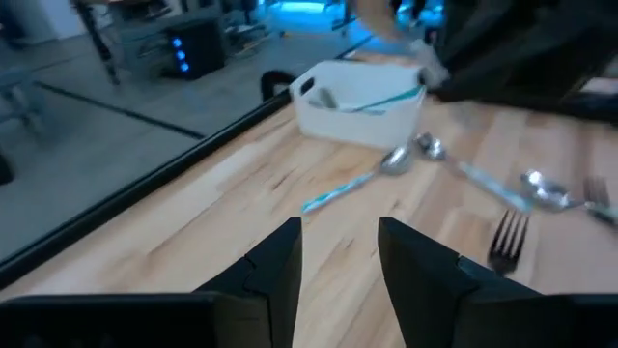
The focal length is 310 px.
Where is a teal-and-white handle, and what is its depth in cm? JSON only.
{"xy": [481, 178], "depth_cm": 39.9}
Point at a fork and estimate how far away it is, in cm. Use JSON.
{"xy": [509, 237], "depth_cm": 32.2}
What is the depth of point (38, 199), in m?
1.830
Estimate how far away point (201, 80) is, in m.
3.159
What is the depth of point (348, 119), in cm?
45.7
